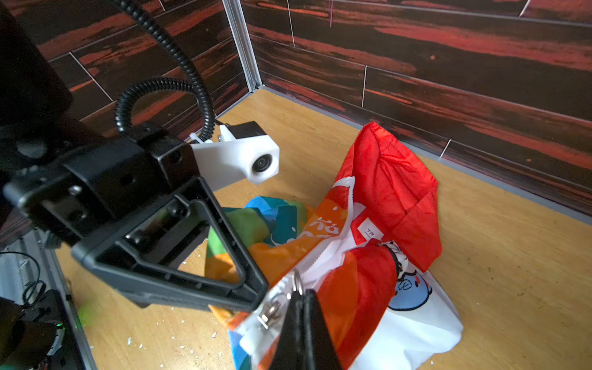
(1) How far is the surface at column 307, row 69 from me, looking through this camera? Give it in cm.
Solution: 61.9 cm
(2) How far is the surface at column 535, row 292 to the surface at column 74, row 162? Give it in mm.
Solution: 556 mm
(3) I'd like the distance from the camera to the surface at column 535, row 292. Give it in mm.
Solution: 328 mm
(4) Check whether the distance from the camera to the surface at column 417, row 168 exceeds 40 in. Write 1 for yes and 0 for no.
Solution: 0
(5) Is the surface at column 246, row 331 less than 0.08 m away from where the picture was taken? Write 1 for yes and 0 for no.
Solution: 0
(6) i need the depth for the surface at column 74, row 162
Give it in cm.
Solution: 9.2 cm
